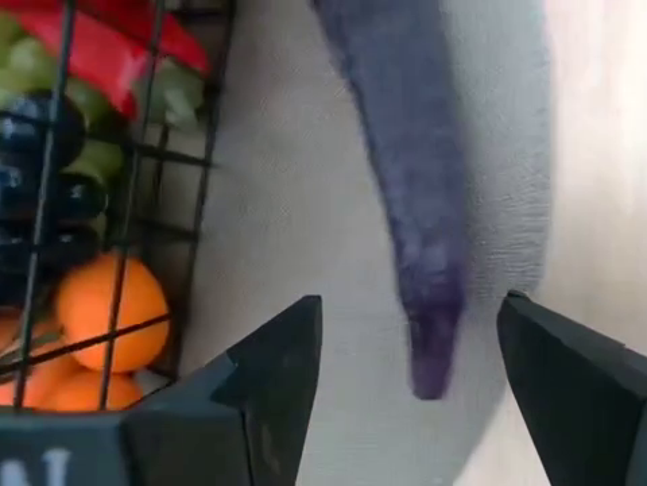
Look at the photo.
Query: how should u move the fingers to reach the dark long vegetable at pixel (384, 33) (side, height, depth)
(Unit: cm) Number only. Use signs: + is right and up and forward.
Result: (-0.8, +6.9, +4.2)
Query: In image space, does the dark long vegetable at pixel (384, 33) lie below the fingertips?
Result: no
